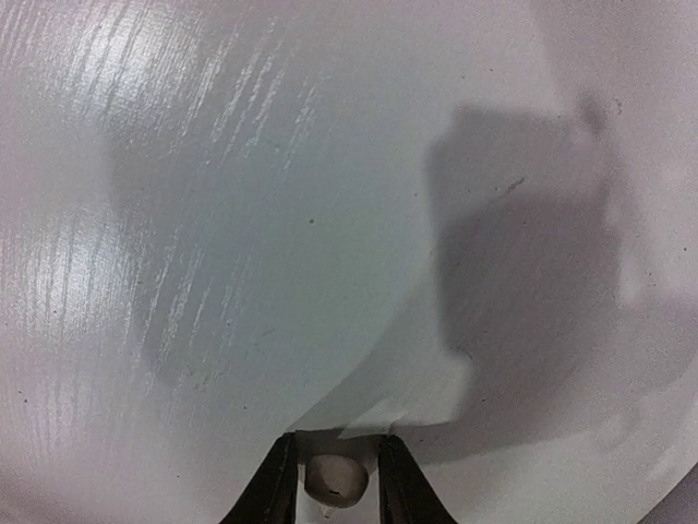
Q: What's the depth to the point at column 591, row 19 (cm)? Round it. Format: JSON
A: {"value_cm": 6}
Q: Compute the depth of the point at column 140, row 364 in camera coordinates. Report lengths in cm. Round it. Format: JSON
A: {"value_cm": 8}
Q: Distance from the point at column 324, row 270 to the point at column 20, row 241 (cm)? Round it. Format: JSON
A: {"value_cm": 7}
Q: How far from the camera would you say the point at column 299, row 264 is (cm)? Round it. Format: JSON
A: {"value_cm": 7}
